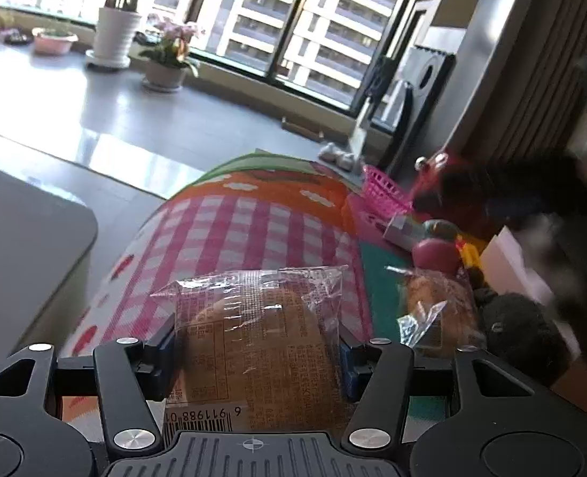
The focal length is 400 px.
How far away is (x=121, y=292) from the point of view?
259mm

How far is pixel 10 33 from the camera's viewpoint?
2171 mm

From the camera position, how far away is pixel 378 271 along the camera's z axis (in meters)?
0.342

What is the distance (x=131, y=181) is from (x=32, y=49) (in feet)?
6.069

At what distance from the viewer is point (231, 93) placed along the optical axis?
2.700 meters

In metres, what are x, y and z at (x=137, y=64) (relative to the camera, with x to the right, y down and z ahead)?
(-1.074, -1.217, 2.438)

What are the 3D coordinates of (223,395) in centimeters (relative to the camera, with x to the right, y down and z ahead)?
(-2.0, 4.7, 11.0)

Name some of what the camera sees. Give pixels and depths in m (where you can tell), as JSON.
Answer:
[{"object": "pink basket", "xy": [384, 191], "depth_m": 0.456}, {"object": "black plush toy", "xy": [517, 328], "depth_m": 0.250}, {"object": "wrapped bread bun", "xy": [259, 349], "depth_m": 0.118}, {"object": "pink cardboard box", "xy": [517, 259]}, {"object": "colourful play mat", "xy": [240, 232], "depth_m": 0.304}]

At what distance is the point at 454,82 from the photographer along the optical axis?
1.202 m

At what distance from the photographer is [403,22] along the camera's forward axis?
7.819ft

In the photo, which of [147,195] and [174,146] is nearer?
[147,195]

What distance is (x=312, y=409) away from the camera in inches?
4.32

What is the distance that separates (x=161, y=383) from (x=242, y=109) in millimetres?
2659

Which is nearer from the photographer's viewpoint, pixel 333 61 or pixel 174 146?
pixel 174 146

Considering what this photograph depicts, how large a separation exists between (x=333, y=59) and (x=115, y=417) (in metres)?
3.015

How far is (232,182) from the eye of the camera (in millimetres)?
380

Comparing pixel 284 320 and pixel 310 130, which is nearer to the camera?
pixel 284 320

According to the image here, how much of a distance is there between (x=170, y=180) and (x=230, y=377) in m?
1.506
